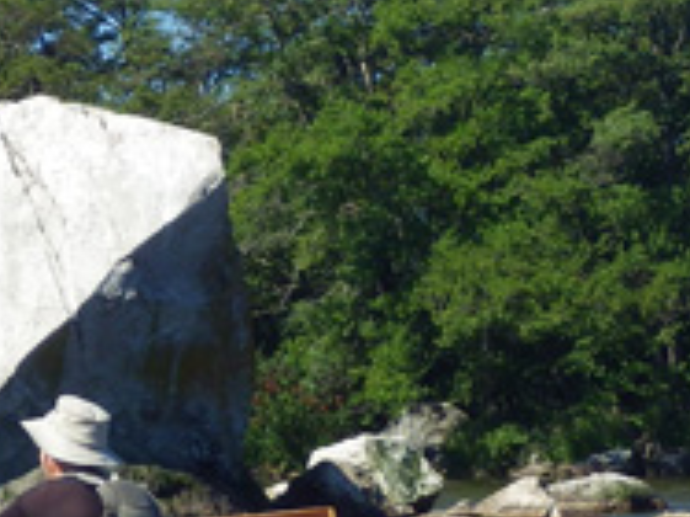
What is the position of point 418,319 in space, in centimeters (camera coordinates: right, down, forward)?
(124, 105, 4249)

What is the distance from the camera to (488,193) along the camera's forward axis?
143 feet

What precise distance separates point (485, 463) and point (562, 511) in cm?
1615

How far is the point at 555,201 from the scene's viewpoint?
43020 millimetres

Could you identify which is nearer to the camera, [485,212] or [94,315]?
[94,315]

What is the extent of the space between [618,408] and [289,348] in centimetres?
577

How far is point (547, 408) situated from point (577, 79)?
6000 millimetres

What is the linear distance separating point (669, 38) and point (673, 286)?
5.96 m

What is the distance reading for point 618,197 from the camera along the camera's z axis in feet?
141

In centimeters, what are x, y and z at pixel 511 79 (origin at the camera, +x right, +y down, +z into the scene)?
(298, -326, 4485)

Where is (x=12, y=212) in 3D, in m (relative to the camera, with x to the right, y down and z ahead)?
(-3.14, -0.43, 22.83)

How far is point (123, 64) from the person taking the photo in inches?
1956

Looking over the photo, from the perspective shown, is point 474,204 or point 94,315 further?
point 474,204

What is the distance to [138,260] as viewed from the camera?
2304 cm

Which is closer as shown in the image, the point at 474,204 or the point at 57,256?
the point at 57,256

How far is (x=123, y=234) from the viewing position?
75.3ft

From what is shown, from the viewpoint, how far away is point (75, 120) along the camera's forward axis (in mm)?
23598

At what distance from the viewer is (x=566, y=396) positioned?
4392 cm

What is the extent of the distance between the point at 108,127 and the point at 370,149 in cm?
1888

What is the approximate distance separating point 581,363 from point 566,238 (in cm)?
217

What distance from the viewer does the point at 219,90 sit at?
48868mm
